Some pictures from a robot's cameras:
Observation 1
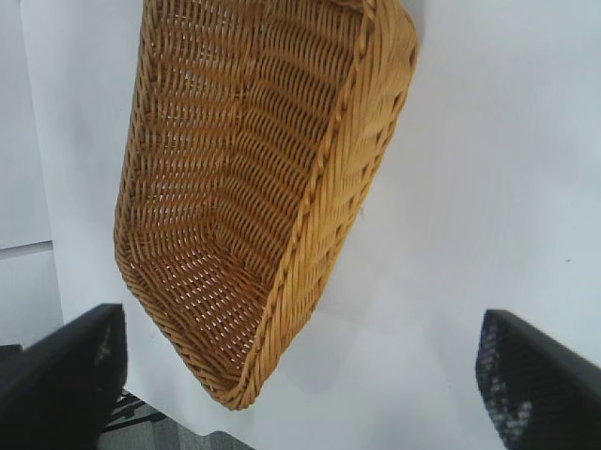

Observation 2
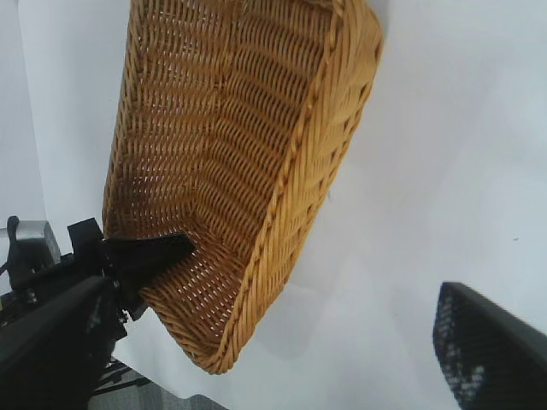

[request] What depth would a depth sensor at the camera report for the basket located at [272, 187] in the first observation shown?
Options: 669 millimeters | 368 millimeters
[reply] 368 millimeters
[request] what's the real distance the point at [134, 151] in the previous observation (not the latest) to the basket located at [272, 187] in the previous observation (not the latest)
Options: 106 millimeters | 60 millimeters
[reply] 106 millimeters
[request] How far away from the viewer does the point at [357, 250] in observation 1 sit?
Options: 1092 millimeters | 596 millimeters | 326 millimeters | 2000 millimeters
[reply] 326 millimeters
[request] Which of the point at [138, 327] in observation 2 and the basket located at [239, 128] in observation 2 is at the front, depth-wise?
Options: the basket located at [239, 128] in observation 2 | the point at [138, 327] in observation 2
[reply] the basket located at [239, 128] in observation 2
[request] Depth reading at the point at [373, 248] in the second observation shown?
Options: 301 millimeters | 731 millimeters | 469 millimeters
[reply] 301 millimeters
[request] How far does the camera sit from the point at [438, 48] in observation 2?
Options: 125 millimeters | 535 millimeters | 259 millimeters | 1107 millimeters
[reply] 259 millimeters
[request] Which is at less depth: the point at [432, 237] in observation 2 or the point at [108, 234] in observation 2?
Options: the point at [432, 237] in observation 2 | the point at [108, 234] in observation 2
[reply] the point at [432, 237] in observation 2
